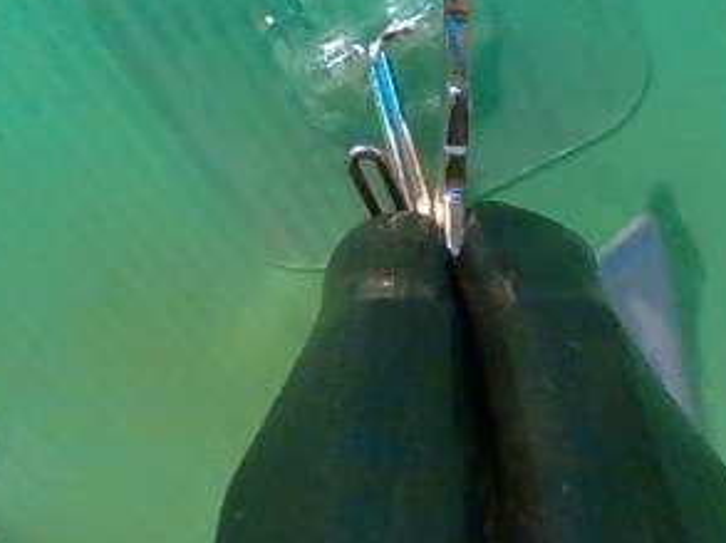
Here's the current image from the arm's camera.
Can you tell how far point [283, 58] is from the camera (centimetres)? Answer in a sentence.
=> It's roughly 11.4cm from the lens.
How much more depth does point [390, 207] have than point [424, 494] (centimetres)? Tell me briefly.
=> Around 6.5cm, I think.
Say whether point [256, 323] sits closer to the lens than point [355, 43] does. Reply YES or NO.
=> NO
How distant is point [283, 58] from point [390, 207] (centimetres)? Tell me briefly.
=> Approximately 2.6cm.
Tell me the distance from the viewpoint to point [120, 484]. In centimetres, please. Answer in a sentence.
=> It's roughly 15.0cm from the lens.
